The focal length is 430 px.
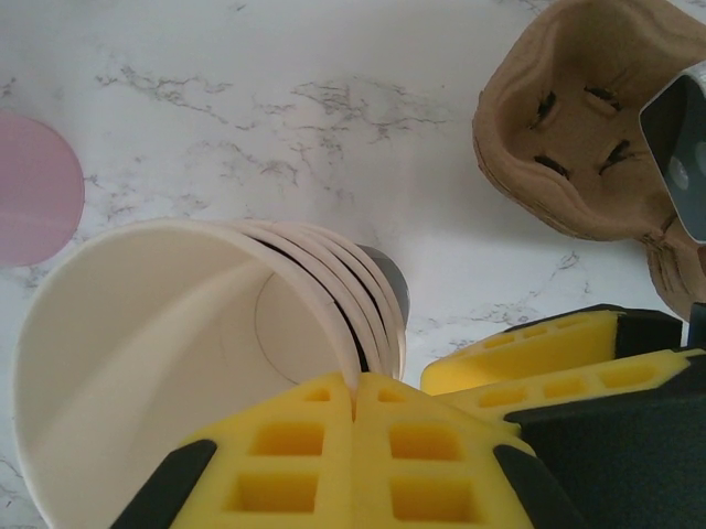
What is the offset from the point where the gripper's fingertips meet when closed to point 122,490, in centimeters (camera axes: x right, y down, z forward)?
(-6.9, 3.8, 3.2)

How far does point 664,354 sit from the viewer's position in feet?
0.293

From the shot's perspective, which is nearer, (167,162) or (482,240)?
(482,240)

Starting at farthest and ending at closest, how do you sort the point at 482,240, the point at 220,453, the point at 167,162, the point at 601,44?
the point at 167,162 → the point at 482,240 → the point at 601,44 → the point at 220,453

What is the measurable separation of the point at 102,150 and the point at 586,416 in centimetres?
32.8

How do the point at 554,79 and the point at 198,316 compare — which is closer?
the point at 198,316

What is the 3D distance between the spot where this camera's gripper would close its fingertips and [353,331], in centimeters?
1.5

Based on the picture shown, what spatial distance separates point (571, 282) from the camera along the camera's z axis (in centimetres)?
26.2

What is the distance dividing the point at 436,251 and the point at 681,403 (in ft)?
0.674

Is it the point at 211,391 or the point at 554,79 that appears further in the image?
the point at 554,79

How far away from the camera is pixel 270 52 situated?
0.920ft

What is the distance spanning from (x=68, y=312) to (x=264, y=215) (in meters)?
0.177

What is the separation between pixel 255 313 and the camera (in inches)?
7.24

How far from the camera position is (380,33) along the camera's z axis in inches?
10.67

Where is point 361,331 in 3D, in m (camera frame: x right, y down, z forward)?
(0.002, 0.016, 0.104)

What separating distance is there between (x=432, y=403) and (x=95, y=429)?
0.107m

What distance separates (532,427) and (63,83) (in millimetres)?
360

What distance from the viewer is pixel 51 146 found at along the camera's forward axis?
0.989 feet

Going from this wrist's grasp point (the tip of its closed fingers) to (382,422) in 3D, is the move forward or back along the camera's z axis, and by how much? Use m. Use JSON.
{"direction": "back", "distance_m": 0.025}

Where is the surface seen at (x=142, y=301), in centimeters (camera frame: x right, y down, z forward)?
(-6.5, 1.2, 13.5)

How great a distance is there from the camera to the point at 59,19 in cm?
29.9

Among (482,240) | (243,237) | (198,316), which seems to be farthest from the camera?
(482,240)

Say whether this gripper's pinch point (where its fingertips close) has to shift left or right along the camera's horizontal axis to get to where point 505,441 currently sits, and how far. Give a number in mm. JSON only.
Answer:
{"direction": "right", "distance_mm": 23}

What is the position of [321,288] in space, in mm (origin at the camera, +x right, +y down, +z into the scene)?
(-7, 6, 99)

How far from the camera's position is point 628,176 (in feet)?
0.715

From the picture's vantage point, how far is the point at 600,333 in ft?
0.421

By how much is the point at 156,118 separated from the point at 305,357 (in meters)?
0.211
